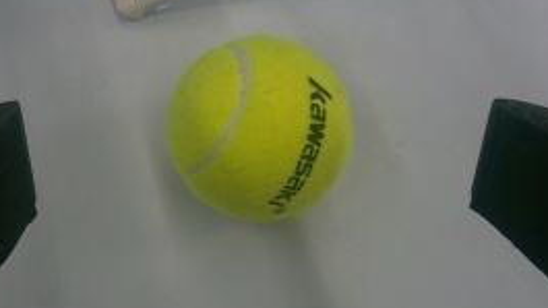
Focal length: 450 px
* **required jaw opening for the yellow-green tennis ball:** 0.061 meters
